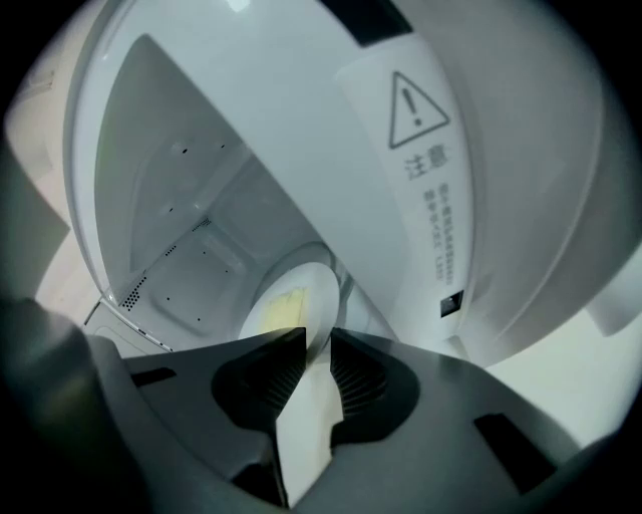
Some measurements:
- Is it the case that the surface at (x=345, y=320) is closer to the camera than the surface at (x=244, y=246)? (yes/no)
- yes
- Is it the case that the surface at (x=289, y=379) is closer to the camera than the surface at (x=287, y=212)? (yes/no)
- yes
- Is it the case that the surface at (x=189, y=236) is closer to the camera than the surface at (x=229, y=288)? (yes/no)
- yes
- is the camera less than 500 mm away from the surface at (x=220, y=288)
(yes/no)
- yes
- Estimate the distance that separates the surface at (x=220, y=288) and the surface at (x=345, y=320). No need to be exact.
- 294 mm
